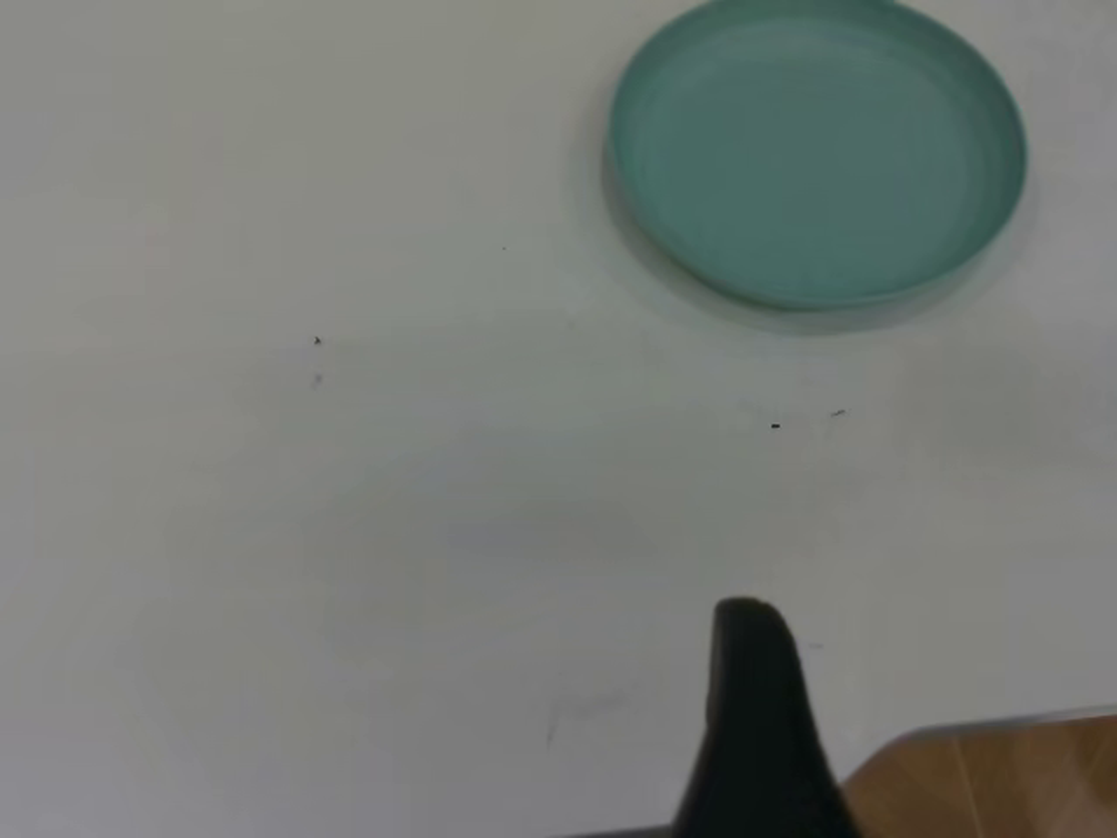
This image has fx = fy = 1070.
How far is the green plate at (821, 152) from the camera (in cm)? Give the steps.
Physical size ≈ 19.6 cm
Opposite edges: (609, 154), (1025, 154)
Size in the image = 1025 − 609 = 416 px
Depth = focal length × physical size / size in the image = 1070 × 19.6 / 416 = 50.4 cm
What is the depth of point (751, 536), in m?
0.446
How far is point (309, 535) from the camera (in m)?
0.450
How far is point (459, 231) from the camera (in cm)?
51.9
